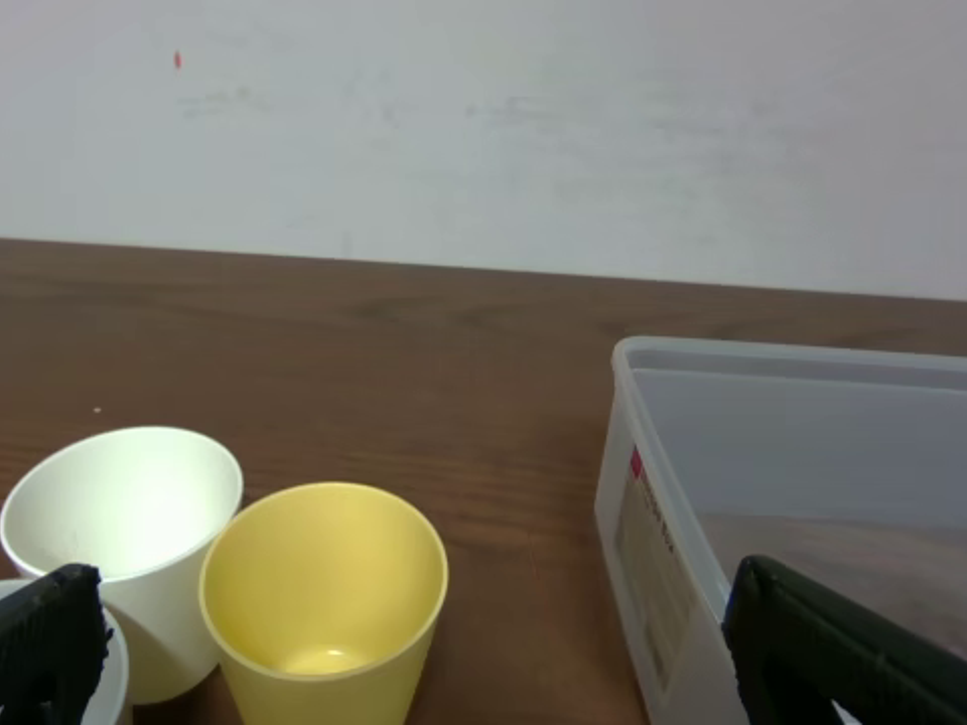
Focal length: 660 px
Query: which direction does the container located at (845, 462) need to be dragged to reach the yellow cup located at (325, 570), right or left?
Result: left
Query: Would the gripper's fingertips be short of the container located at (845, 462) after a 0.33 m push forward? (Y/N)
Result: N
